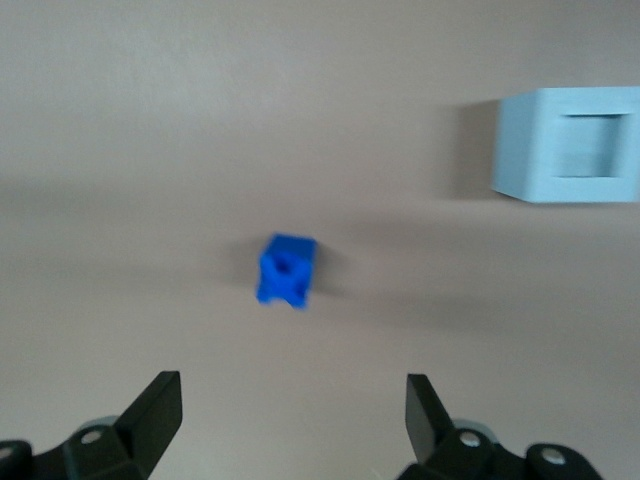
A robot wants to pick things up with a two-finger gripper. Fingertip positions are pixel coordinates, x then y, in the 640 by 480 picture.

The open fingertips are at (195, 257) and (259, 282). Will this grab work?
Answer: No

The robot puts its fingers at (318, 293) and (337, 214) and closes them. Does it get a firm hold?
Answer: No

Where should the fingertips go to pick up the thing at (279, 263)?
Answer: [[250, 266], [322, 278]]

